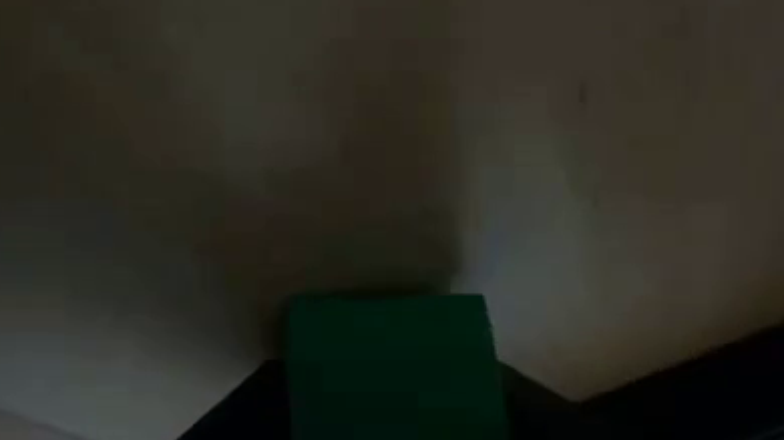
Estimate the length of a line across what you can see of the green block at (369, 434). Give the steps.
Physical span ~ 2.8 cm
Edge pixels: (293, 437), (506, 429)
Apparent span = sqrt((506 - 293)**2 + (437 - 429)**2) = 213 px
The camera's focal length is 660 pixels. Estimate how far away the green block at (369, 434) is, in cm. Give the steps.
Depth = focal length * physical span / apparent span = 660 * 2.8 / 213 = 8.7 cm
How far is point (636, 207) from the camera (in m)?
0.09
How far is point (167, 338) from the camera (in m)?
0.09
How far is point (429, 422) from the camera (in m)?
0.09
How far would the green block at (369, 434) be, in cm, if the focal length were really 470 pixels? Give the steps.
Depth = focal length * physical span / apparent span = 470 * 2.8 / 213 = 6.2 cm
